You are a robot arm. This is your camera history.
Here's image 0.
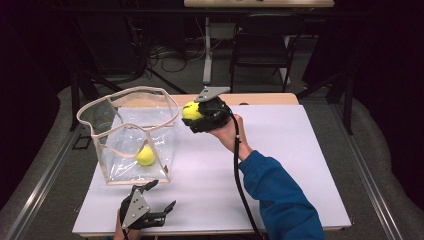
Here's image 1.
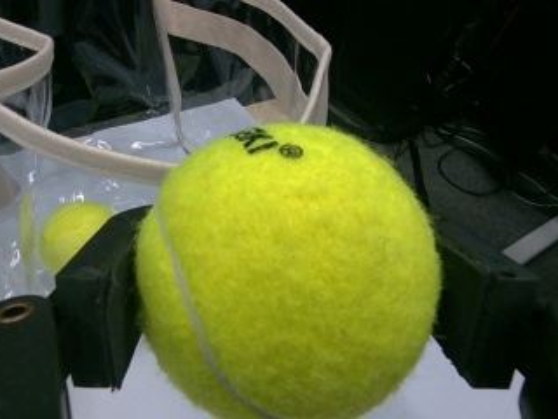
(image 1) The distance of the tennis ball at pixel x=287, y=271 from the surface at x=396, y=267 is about 0.02 m.
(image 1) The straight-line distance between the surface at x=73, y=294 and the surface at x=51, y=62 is 0.18 m.
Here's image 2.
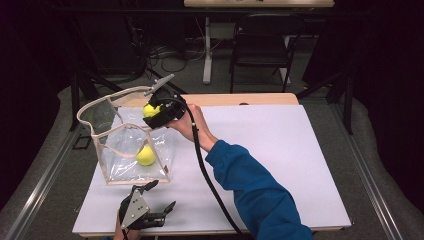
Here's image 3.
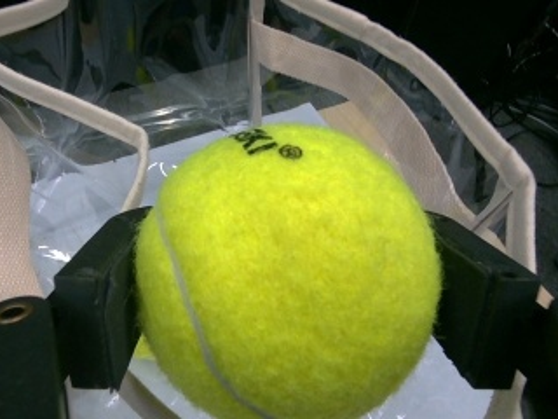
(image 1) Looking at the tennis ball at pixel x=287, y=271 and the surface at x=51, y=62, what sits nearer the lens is the tennis ball at pixel x=287, y=271.
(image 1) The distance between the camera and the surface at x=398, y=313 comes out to 0.07 m.
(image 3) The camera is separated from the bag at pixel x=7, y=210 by 0.18 m.
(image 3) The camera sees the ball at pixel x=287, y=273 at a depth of 0.06 m.
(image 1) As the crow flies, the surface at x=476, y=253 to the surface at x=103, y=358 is 0.07 m.
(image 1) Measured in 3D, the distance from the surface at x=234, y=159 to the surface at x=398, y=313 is 0.04 m.
